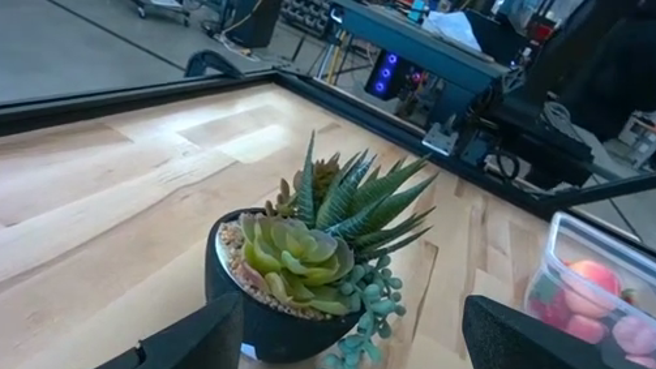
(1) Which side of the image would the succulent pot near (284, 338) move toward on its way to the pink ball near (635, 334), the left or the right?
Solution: Right.
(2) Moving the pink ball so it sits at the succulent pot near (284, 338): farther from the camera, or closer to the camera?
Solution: Closer.
